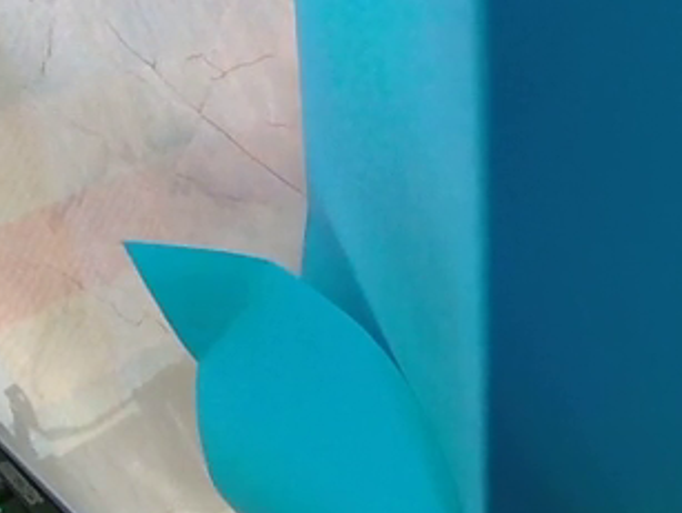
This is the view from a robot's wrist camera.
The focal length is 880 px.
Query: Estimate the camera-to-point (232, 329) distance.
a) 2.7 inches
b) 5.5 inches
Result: b) 5.5 inches
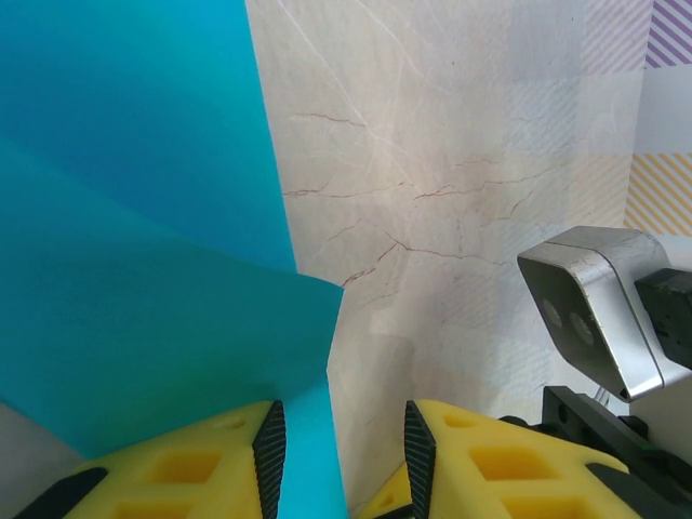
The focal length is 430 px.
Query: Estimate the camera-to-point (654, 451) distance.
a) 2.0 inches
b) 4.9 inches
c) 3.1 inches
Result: b) 4.9 inches
